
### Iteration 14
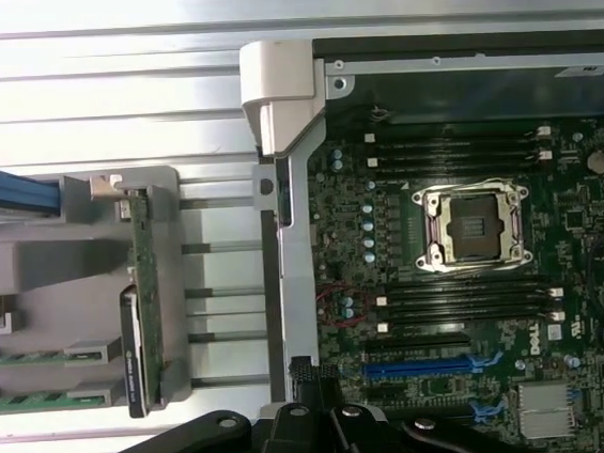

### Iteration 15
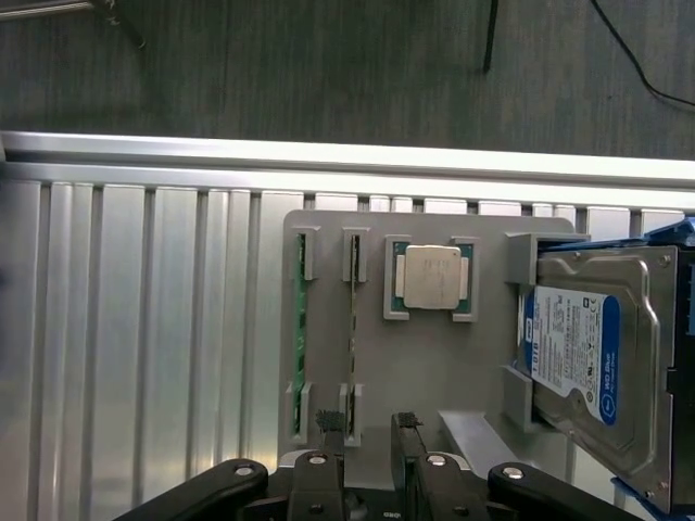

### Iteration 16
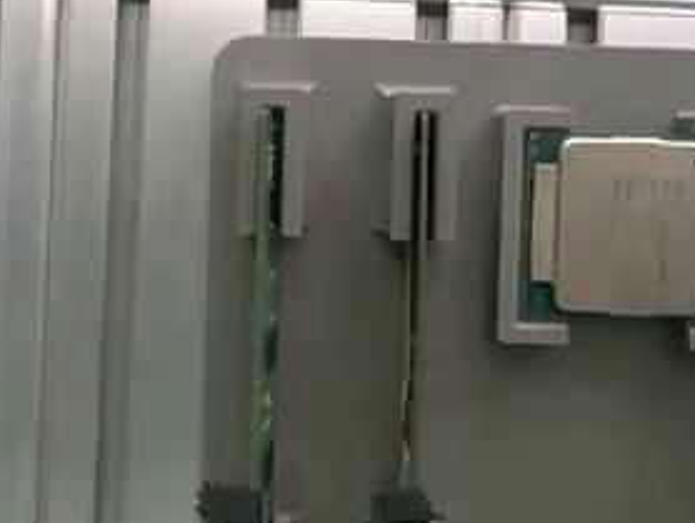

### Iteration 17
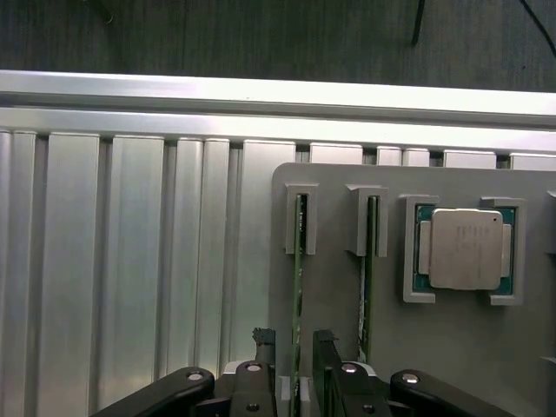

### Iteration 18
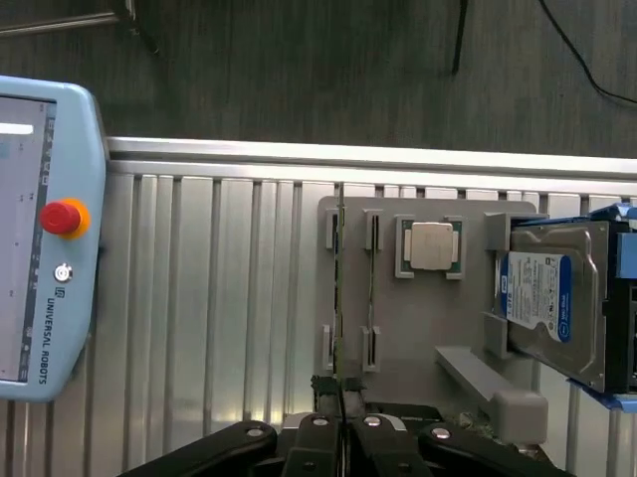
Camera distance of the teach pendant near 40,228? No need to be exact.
Around 36 cm
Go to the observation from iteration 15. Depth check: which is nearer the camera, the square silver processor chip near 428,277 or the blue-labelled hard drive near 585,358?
The blue-labelled hard drive
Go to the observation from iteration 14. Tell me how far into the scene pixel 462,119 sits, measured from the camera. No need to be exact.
Around 36 cm
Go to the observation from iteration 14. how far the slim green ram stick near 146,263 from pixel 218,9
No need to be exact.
Around 24 cm
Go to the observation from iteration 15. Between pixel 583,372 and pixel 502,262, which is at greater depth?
Pixel 502,262
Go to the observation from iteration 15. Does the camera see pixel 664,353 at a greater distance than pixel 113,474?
No
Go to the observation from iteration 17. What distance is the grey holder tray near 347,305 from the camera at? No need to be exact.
Around 19 cm
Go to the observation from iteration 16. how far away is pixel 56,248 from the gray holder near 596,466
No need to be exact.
Around 15 cm
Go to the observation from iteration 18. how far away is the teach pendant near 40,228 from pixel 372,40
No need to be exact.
Around 115 cm
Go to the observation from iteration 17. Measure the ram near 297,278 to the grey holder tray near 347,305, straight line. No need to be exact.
Around 4 cm
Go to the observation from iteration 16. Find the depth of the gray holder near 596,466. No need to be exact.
Around 27 cm
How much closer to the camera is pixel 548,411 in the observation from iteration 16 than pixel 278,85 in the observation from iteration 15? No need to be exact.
88 cm
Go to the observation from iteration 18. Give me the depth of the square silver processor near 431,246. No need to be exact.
Around 36 cm
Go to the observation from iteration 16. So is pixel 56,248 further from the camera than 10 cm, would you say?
Yes
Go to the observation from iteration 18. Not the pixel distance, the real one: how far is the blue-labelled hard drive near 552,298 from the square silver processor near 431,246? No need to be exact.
Around 11 cm
